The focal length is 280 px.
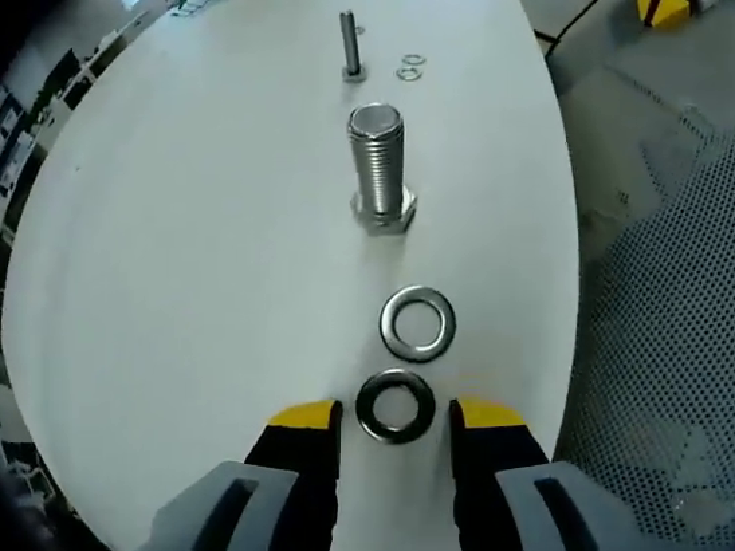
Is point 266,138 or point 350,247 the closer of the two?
point 350,247

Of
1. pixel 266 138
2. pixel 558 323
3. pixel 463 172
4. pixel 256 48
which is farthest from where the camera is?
pixel 256 48

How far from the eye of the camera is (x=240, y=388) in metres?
0.133

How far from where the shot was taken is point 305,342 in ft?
0.446

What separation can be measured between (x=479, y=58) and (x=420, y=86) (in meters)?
0.079

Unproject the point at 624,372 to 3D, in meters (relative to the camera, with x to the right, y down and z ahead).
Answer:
(0.140, 0.054, 0.100)

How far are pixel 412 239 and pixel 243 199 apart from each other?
0.352ft

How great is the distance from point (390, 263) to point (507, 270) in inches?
2.41

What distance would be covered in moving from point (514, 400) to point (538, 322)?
0.042 m

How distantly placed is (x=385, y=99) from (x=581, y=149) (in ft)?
0.532

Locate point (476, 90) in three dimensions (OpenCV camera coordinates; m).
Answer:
(0.080, -0.141, 0.169)

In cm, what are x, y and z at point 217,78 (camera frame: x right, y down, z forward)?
(-16.2, -20.3, 21.1)

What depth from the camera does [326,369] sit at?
131 millimetres

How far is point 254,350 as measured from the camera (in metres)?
0.137

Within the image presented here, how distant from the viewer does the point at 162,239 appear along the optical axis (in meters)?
0.163

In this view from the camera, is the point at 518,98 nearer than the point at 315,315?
No

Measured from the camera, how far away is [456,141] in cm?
15.7

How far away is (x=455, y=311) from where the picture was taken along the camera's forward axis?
132 mm

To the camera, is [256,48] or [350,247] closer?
[350,247]

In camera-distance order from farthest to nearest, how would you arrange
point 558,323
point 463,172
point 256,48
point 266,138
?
point 256,48
point 266,138
point 463,172
point 558,323

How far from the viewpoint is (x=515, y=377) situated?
12.0 centimetres

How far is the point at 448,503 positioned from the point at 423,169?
0.612 feet

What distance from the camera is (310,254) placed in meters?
0.147
